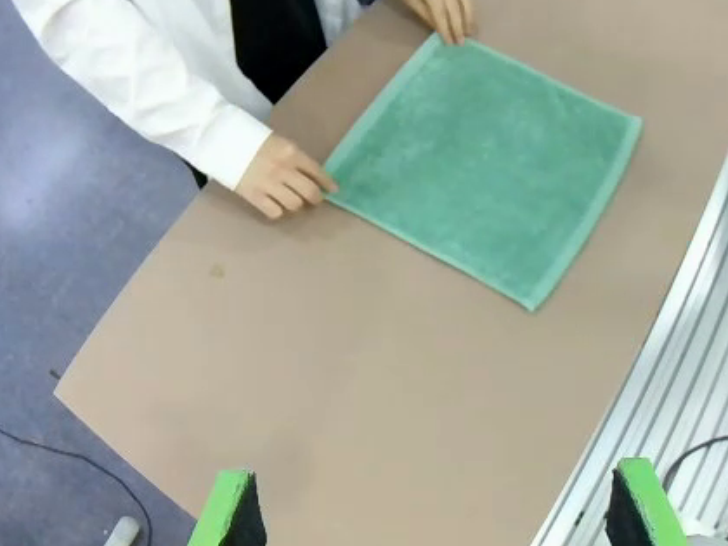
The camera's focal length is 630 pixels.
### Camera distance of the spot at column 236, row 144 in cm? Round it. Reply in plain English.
Around 74 centimeters.

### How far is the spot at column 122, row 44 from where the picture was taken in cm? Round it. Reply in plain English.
The spot at column 122, row 44 sits about 65 centimeters away.

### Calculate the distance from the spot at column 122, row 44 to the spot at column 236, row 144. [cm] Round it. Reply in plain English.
That's roughly 19 centimeters.

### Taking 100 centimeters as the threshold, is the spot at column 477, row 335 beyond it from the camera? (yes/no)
no

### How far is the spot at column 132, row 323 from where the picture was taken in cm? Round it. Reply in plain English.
Depth: 78 centimeters.

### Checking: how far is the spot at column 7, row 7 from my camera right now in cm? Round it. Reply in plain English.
That's 262 centimeters.

